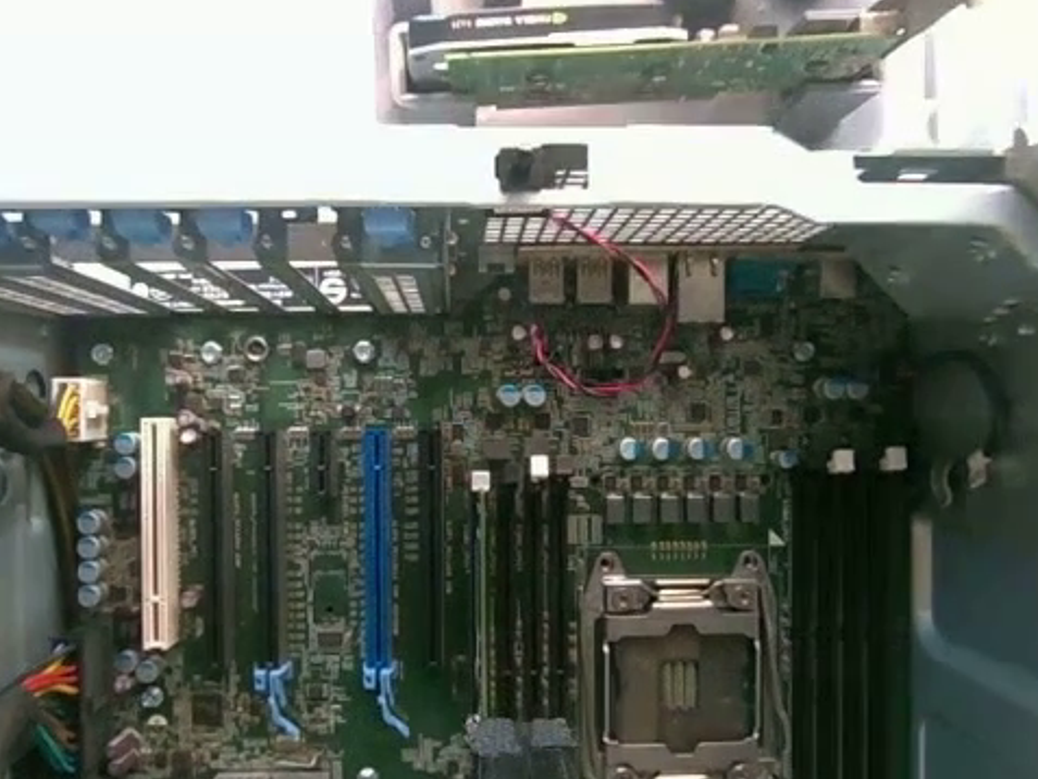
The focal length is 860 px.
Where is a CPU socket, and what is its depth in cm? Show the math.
Position in the image: (680, 656)
Edges: (584, 682), (777, 682)
Span in the image = 777 − 584 = 193 px
Real span ≈ 7.7 cm
Depth = focal length × real span / span in the image = 860 × 7.7 / 193 = 34.3 cm
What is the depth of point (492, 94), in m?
0.30
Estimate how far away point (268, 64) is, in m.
0.34
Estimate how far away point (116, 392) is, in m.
0.33
